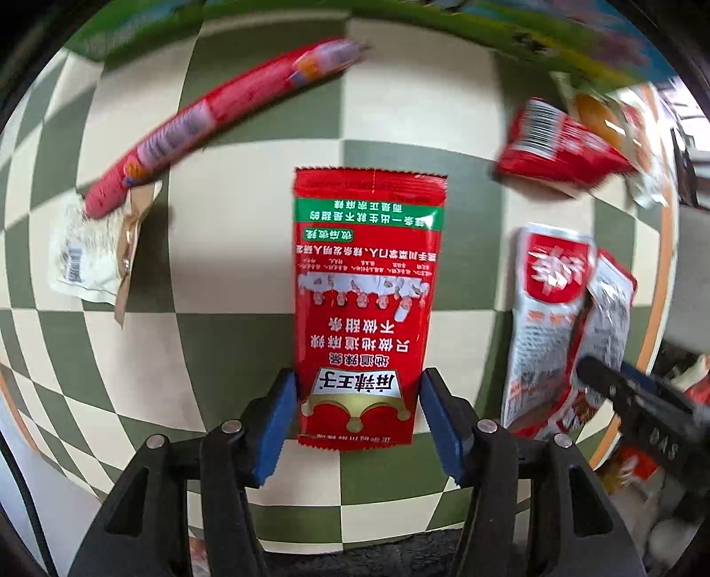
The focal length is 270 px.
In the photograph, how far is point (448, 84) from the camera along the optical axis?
0.095 meters

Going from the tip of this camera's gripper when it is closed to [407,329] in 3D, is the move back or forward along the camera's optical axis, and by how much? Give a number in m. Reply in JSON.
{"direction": "back", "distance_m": 0.023}

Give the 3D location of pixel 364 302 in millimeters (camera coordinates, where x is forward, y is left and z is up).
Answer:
(106, -3, -1)

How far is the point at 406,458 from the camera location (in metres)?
0.149

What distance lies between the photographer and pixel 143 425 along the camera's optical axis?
0.124 m

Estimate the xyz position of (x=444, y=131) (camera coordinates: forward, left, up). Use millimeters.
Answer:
(102, -39, 76)

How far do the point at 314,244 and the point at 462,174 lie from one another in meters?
0.074

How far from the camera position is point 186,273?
10.4 cm

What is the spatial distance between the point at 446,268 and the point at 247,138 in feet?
0.347

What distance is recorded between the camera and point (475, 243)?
0.119m

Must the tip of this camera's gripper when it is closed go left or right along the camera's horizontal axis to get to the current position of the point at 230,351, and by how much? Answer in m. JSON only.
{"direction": "left", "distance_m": 0.060}

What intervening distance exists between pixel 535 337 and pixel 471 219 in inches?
3.00

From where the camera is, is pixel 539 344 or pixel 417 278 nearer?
pixel 417 278

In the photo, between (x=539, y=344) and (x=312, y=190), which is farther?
(x=539, y=344)

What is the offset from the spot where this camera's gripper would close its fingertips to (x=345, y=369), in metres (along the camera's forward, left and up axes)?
(-0.021, 0.005, 0.006)

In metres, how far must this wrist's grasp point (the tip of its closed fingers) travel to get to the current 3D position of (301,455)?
0.066

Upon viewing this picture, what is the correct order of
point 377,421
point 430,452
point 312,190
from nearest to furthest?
1. point 312,190
2. point 377,421
3. point 430,452

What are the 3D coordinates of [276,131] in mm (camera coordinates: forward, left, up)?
(95, 34, 70)

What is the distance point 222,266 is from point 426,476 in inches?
7.12

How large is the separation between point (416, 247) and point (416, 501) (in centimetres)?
19.0

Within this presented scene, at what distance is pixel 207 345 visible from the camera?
0.115 meters

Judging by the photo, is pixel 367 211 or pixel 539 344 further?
pixel 539 344

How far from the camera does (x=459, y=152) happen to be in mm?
106

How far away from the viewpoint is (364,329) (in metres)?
0.107

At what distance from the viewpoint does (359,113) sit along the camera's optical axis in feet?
0.316

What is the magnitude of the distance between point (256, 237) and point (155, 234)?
0.053 metres

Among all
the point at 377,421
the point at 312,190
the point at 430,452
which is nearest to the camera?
the point at 312,190
